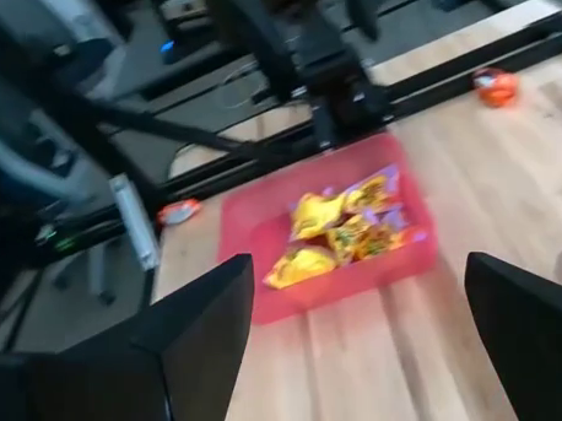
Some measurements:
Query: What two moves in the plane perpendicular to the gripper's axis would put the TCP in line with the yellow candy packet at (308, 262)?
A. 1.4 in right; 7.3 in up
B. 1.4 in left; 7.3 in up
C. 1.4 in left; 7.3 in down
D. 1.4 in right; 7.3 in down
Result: C
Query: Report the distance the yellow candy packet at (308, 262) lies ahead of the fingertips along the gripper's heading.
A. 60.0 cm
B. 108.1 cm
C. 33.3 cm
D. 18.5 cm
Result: C
